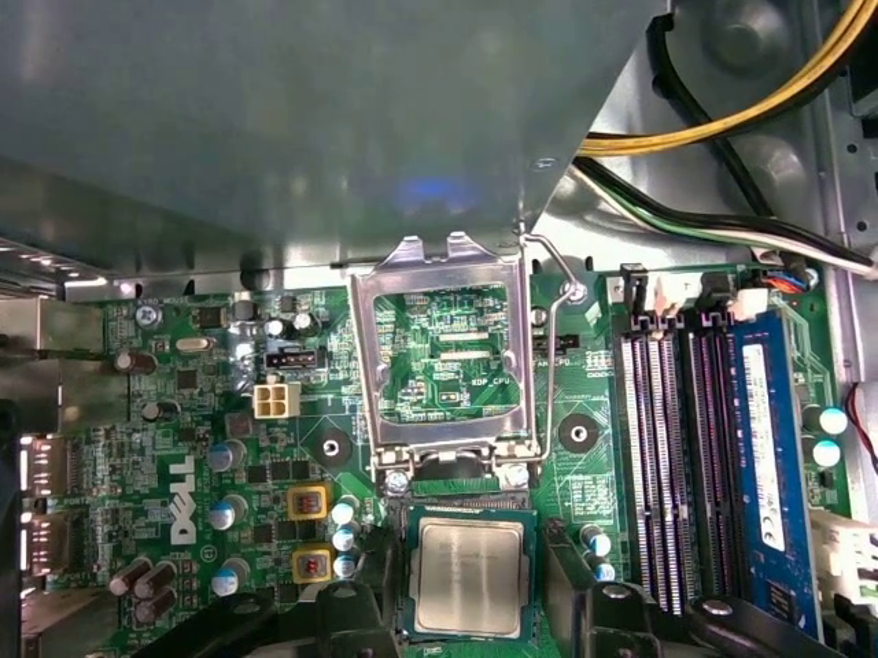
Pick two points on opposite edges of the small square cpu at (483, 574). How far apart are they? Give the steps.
True size ≈ 3.5 cm
Endpoints: (410, 573), (533, 575)
Apparent size = √((533 - 410)² + (575 - 573)²) = 123 px
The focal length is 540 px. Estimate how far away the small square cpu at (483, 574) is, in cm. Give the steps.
Depth = focal length × true size / apparent size = 540 × 3.5 / 123 = 15.4 cm
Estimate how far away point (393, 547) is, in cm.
14.0
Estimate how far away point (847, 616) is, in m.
0.144
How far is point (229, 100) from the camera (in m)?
0.075
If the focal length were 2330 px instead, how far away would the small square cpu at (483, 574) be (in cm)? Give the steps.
Depth = focal length × true size / apparent size = 2330 × 3.5 / 123 = 66.3 cm
